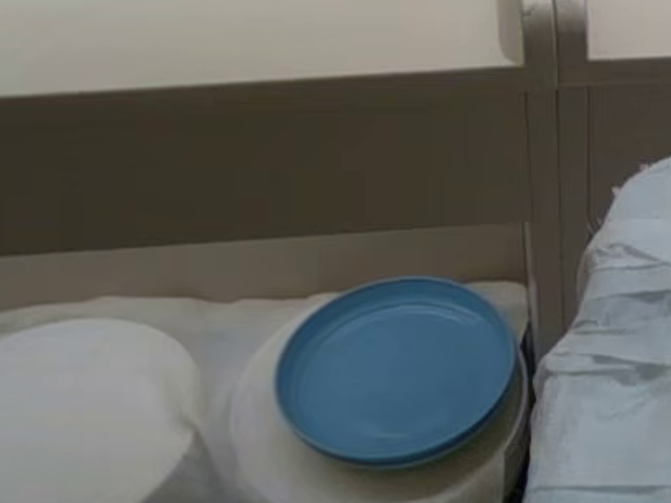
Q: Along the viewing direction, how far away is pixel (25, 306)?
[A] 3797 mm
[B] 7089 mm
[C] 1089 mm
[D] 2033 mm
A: [C]
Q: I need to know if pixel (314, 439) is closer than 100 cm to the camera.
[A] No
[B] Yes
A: [B]
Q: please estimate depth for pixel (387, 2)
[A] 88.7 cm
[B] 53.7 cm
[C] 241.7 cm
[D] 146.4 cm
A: [B]
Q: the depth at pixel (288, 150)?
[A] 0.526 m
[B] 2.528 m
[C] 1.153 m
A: [A]
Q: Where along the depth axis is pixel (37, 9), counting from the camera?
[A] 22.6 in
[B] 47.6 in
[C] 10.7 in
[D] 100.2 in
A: [A]
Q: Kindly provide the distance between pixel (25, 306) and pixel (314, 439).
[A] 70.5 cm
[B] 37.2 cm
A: [B]
